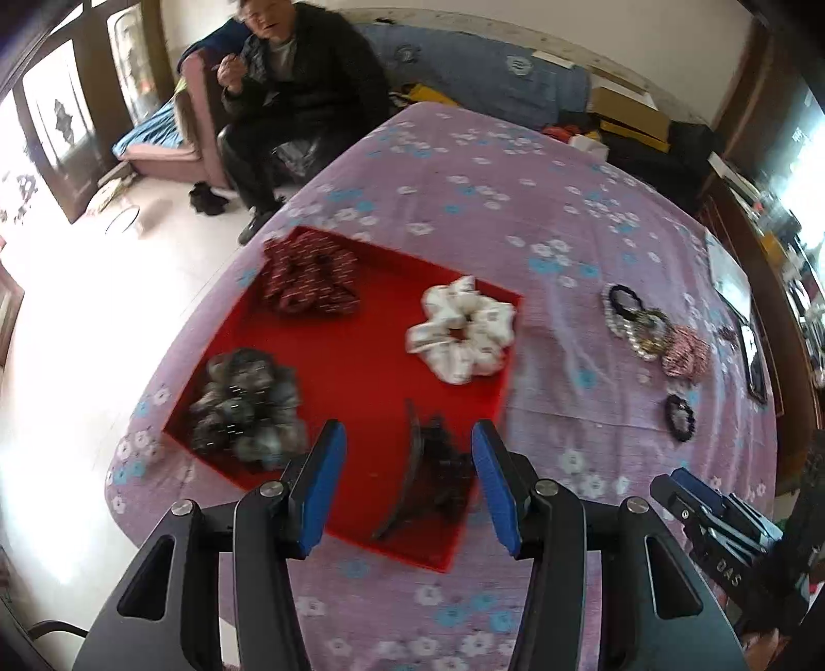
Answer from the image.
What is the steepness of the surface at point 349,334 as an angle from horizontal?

Around 2 degrees

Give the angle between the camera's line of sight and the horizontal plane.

Around 60 degrees

